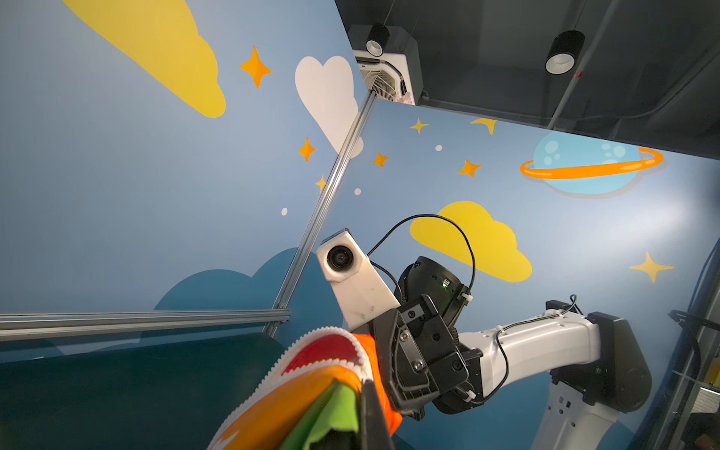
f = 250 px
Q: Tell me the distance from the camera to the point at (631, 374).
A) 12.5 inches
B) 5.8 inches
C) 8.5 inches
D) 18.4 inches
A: A
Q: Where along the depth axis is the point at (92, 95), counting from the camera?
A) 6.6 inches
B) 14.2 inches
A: B
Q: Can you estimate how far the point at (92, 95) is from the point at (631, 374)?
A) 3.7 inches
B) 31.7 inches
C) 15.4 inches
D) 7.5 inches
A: B
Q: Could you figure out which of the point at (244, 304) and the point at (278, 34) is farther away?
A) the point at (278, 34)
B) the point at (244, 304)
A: B
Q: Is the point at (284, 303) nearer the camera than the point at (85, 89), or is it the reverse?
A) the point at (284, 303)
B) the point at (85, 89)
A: B
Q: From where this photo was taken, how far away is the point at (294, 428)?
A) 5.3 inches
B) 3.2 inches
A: B
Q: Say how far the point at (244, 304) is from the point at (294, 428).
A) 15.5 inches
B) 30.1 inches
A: B
